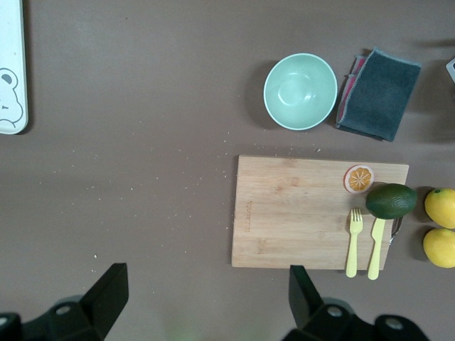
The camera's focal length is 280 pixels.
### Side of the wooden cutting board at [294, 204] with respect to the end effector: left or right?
right

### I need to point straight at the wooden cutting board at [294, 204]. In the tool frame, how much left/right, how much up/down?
right: 14.2 cm and down: 4.6 cm

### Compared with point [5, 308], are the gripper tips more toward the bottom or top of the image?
top

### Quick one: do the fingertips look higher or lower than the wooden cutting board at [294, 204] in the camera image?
lower

